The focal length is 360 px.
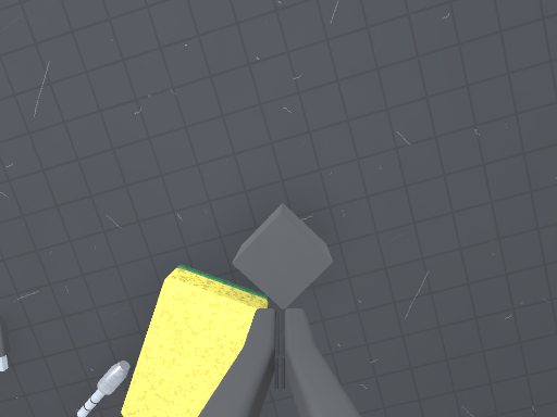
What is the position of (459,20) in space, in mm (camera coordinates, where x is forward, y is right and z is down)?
(213, 108, -112)

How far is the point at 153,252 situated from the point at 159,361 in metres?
0.069

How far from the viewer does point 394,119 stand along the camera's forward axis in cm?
22.3

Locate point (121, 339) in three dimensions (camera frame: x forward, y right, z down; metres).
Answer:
(0.253, -0.111, 0.092)

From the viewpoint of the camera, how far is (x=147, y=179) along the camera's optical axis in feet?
0.770

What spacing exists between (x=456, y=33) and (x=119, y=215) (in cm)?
24.0

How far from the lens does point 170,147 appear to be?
231 mm

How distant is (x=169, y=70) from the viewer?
22.4cm

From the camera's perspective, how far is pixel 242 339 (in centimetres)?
21.9

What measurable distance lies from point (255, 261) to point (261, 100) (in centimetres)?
10.0

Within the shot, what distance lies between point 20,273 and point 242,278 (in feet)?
0.504

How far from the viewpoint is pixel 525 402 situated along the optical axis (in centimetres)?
24.9

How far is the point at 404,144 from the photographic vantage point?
22.6cm

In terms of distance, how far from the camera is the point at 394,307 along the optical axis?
24.2 cm
